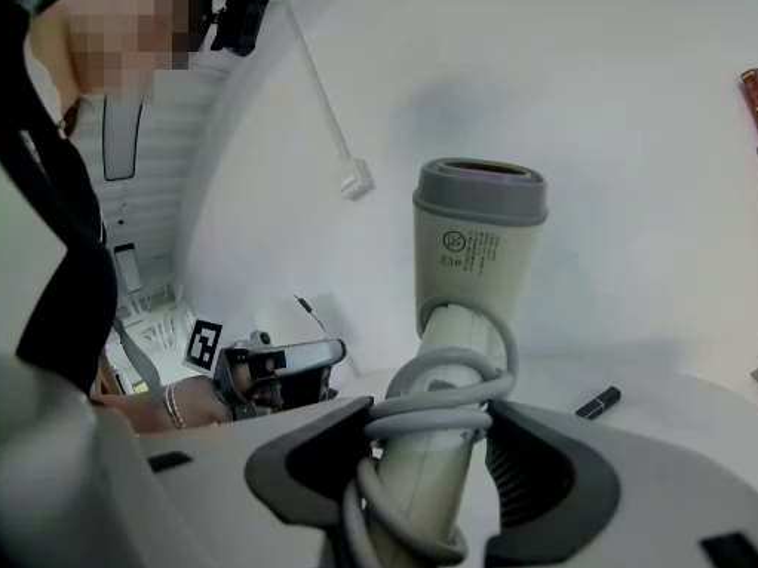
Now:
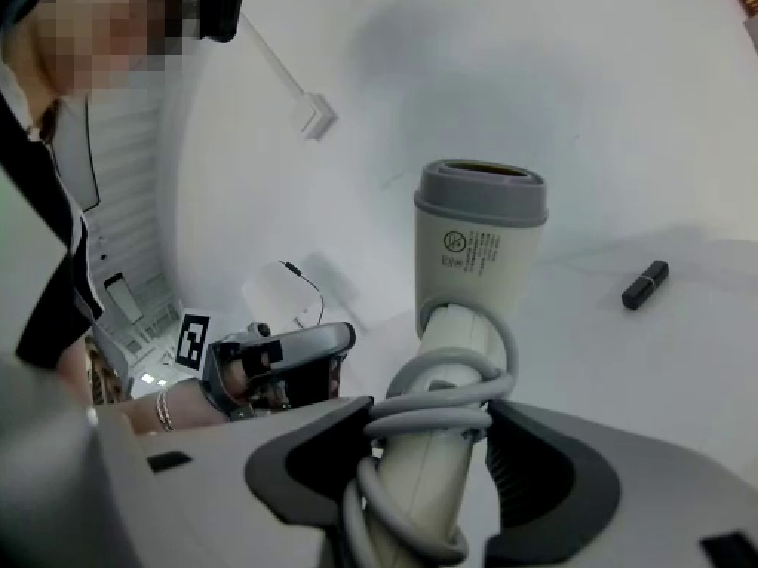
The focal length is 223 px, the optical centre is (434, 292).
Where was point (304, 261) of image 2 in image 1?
[317, 300]
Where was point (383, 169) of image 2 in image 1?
[406, 245]
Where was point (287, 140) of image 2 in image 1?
[325, 190]
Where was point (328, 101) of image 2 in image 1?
[369, 169]
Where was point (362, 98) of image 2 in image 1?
[400, 178]
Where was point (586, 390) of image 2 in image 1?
hidden
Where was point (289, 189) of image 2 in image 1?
[319, 233]
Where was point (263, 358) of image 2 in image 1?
moved
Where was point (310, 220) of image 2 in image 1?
[331, 266]
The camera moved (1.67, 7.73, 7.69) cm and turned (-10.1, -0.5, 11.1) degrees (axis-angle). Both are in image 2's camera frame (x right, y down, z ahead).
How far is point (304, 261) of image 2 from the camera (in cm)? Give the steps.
Match in image 1: (317, 300)
Lens distortion: too large to triangulate
Estimated depth ≈ 72.4 cm
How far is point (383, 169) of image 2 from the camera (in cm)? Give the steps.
Match in image 1: (406, 245)
Lens distortion: too large to triangulate
Estimated depth ≈ 47.8 cm
